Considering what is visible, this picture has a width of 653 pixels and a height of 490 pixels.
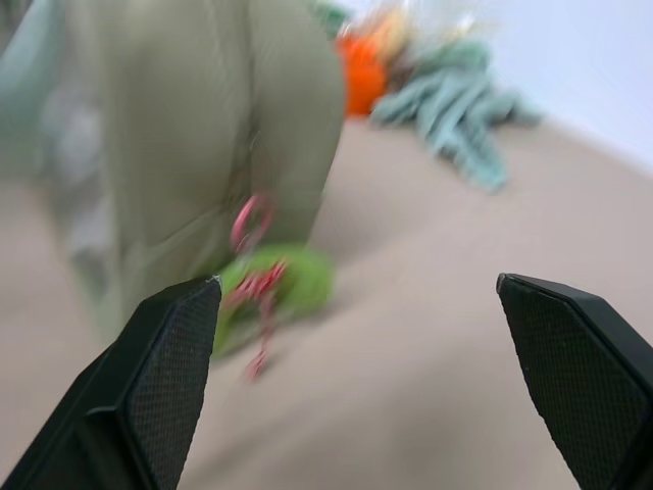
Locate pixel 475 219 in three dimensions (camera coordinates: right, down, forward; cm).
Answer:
(13.2, -2.1, 34.4)

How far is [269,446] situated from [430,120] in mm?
363

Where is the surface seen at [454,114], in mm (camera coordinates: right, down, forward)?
(144, -141, 437)

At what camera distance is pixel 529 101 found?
57.8cm

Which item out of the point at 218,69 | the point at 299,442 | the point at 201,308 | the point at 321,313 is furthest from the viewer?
the point at 321,313

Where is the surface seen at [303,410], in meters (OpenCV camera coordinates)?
(-0.008, 0.077, 0.187)

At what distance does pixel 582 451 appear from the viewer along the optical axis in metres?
0.071

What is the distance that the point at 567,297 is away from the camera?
3.02 inches

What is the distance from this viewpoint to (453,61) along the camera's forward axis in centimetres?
47.7

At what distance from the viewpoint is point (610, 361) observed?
0.064 meters

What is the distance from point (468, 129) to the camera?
16.83 inches

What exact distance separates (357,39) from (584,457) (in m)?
0.507

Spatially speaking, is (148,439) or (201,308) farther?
(201,308)

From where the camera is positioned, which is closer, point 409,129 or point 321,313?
point 321,313

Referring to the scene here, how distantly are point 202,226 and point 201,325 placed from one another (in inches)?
2.98

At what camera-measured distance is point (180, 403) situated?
0.240ft

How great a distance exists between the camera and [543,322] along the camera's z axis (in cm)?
8.3

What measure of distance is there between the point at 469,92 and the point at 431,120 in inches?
3.10

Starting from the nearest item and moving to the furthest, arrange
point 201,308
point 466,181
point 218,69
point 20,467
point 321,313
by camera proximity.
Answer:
point 20,467
point 201,308
point 218,69
point 321,313
point 466,181

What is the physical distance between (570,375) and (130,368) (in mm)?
76

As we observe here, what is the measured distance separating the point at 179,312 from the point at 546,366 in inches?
2.89

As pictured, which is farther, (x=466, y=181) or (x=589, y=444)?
(x=466, y=181)

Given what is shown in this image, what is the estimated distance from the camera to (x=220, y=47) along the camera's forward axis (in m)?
0.129
